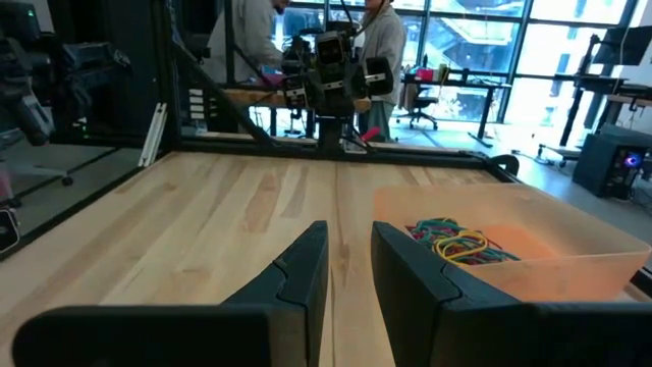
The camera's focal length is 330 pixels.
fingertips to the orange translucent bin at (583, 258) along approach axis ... 17.1 centimeters
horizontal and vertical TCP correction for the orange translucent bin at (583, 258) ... 23.4 centimeters to the right and 12.1 centimeters down
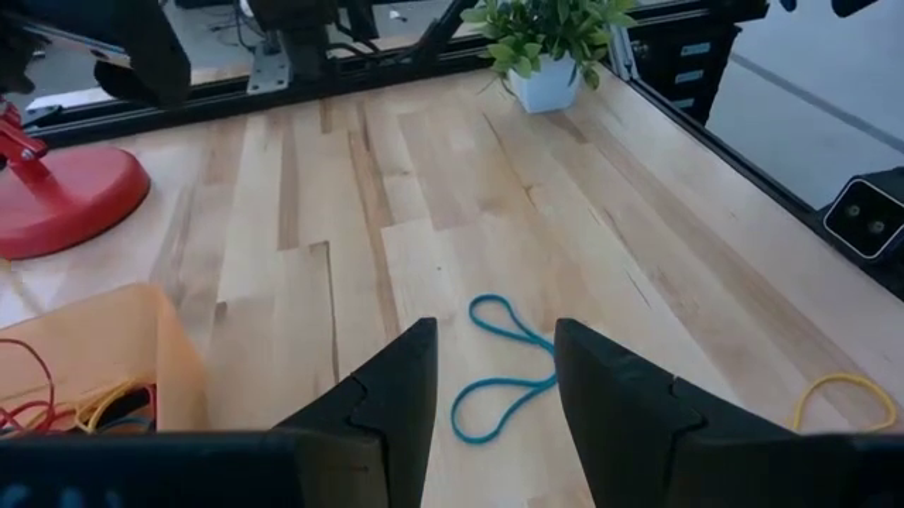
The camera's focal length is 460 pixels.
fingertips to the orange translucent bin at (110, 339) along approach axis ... 14.1 centimeters
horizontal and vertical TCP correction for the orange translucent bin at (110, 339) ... 21.7 centimeters to the left and 8.3 centimeters down
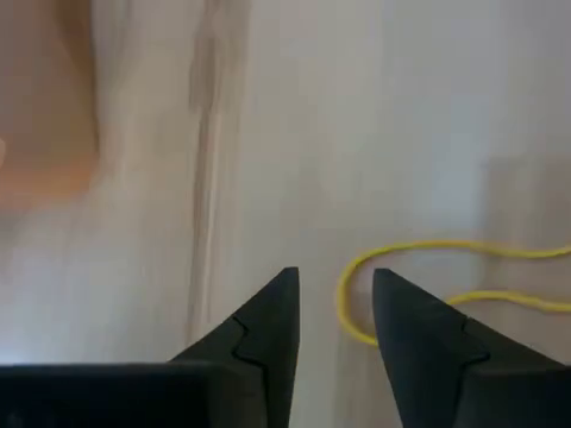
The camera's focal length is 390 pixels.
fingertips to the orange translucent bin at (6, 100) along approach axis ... 2.2 centimeters
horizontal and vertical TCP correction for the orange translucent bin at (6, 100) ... 9.9 centimeters to the left and 4.9 centimeters up
